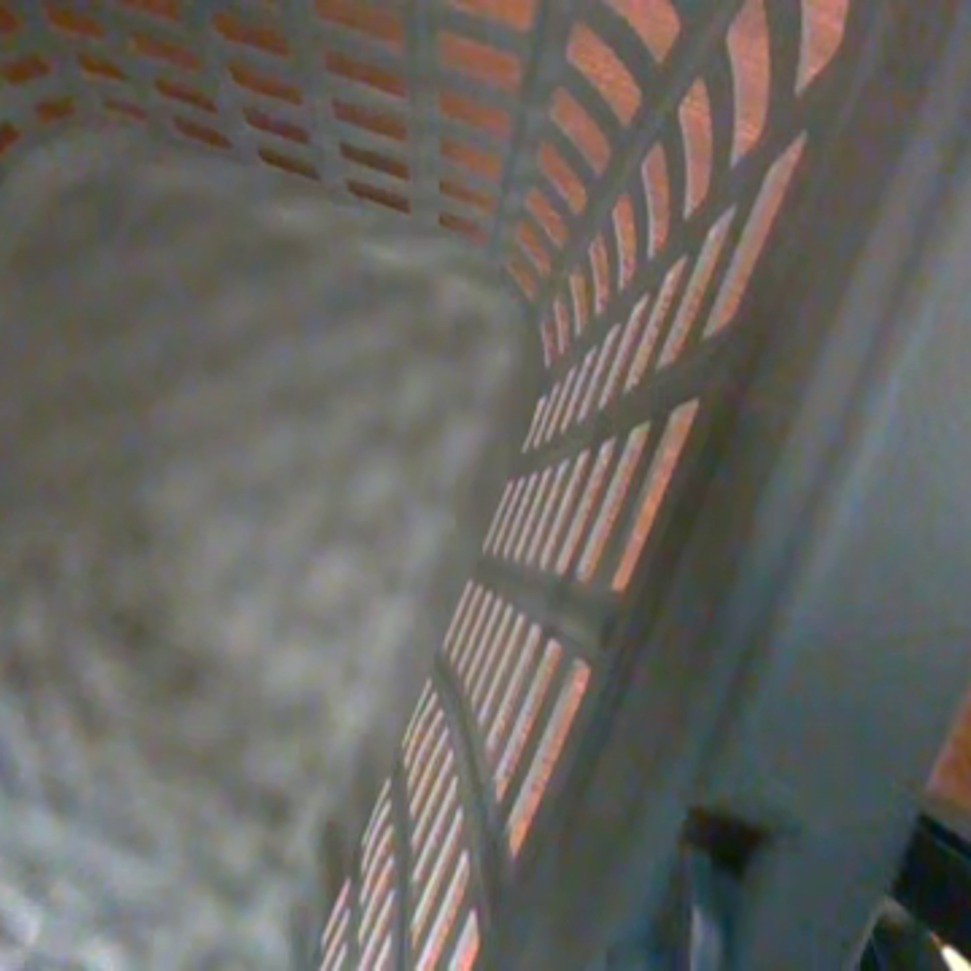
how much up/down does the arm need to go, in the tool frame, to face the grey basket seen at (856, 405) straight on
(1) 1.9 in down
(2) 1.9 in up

2

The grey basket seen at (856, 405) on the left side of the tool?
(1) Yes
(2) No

2

